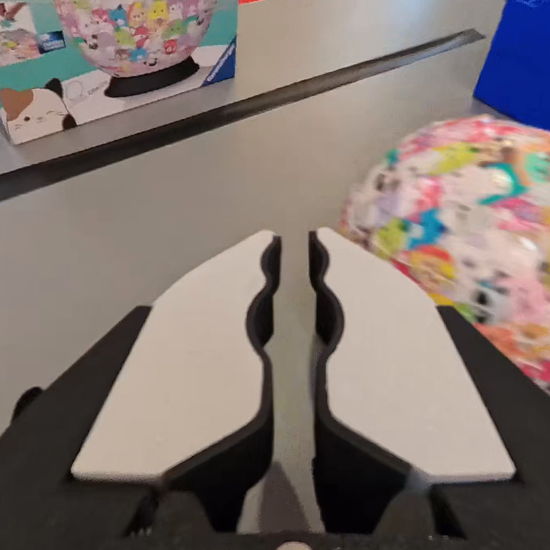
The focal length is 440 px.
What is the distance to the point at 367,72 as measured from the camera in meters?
0.431

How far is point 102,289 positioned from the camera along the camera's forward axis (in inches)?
9.83

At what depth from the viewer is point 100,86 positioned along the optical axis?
12.65 inches

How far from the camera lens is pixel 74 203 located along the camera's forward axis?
28.5cm

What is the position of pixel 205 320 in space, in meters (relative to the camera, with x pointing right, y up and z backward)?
(-0.014, -0.009, -0.092)

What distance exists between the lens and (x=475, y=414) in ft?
0.230

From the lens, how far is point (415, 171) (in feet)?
0.517

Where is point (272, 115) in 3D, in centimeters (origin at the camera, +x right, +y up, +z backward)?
(0.0, 13.4, -36.6)

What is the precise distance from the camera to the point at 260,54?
1.395 feet

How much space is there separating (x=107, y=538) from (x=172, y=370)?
2.8 cm

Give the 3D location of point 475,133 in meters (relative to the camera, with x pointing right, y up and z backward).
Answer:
(0.074, 0.052, -0.155)

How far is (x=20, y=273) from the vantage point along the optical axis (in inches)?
9.88

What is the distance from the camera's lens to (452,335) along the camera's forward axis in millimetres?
85
